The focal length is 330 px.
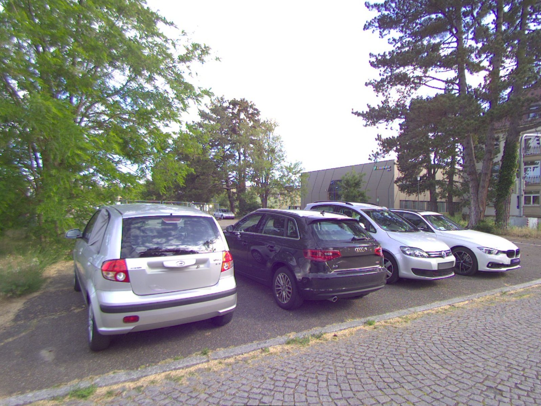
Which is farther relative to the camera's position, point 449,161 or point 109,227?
point 449,161

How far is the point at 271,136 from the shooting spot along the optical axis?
167 ft

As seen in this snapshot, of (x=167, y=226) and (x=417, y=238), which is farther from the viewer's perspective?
(x=417, y=238)

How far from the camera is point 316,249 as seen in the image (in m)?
4.59

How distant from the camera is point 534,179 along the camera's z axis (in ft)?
135

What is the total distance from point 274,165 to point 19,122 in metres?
42.2

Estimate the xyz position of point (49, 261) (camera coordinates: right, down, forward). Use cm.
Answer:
(-493, 124, 736)

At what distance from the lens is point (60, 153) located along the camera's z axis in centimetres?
527

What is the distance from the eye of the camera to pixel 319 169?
75936 mm

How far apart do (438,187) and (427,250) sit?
3993 centimetres

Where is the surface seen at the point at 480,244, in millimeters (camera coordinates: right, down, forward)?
(4867, 931, 7754)

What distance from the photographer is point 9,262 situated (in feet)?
19.9

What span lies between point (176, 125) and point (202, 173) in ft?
123

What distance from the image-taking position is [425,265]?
6.41 m

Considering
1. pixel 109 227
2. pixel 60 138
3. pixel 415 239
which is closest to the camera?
pixel 109 227

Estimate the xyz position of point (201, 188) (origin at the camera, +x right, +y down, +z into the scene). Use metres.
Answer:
(-9.63, -1.99, 46.42)

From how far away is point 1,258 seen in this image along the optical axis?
6.23m

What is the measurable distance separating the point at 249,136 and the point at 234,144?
334 centimetres

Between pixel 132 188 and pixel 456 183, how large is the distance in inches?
1761

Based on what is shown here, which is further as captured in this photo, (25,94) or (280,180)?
(280,180)

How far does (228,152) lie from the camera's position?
48.9 m

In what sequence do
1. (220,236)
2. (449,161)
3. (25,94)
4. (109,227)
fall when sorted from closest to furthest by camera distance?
(109,227), (220,236), (25,94), (449,161)

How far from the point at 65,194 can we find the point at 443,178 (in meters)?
45.0
